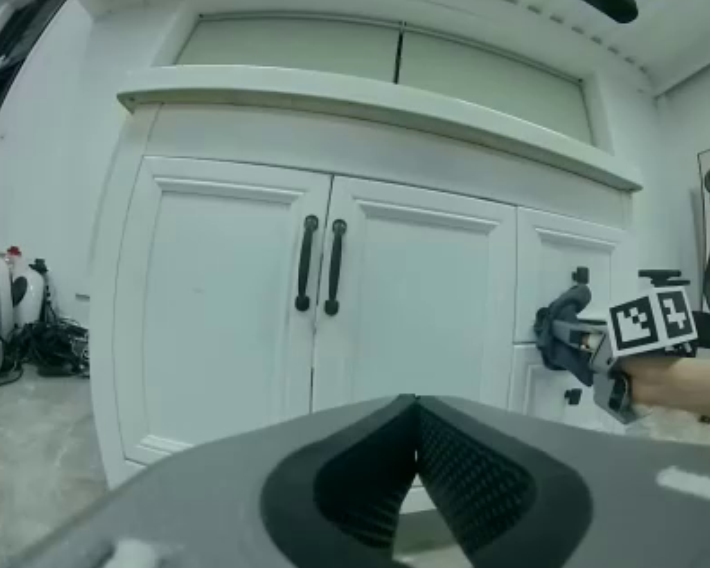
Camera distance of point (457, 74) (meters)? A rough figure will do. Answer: About 1.53 meters.
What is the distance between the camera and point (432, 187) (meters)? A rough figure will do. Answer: About 0.36 meters.
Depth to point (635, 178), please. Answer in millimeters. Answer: About 344 millimeters.
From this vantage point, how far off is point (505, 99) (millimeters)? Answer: About 1514 millimeters.
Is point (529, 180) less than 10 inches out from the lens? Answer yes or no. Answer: No.
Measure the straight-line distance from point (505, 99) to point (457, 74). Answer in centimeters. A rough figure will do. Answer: About 41 centimeters.
